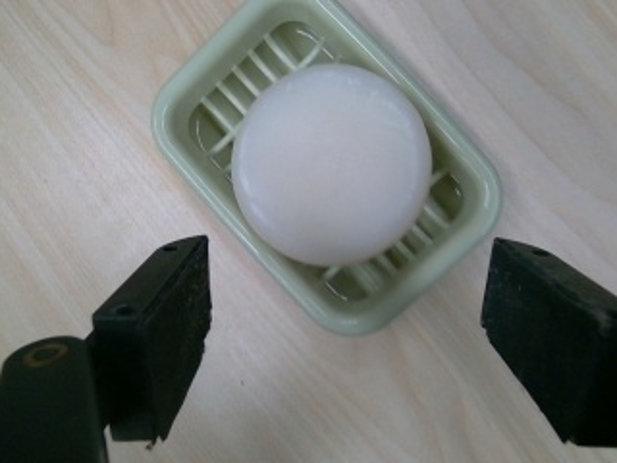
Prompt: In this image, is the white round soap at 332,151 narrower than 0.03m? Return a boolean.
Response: false

